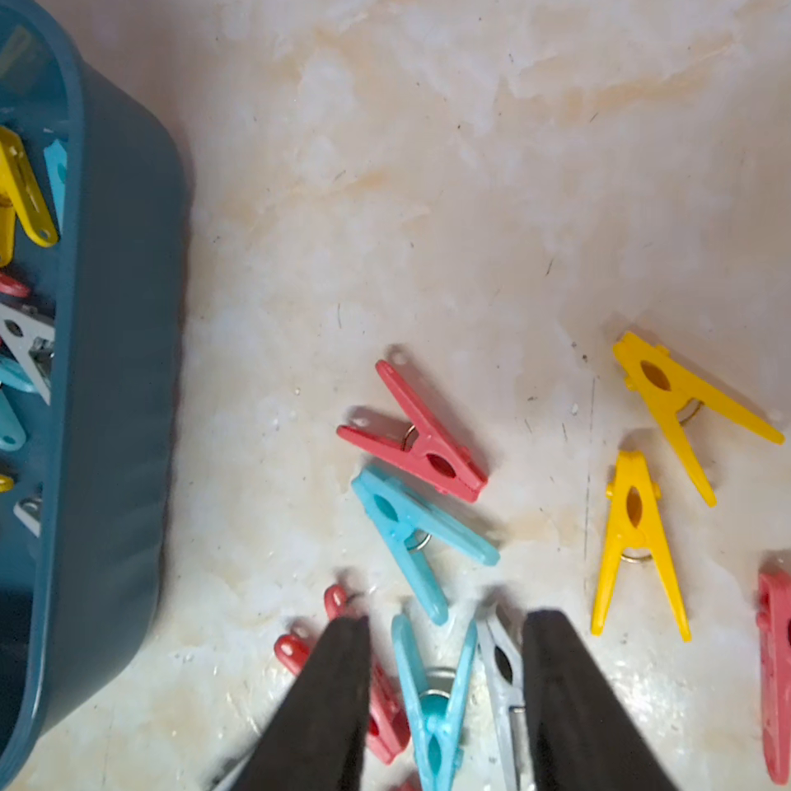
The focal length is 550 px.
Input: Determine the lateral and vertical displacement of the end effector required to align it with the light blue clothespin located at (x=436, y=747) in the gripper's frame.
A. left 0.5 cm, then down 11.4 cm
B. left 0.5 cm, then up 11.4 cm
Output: A
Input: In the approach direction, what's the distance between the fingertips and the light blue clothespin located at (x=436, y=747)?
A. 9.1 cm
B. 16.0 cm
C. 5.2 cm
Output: C
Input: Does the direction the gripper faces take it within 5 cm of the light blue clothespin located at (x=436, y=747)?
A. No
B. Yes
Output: A
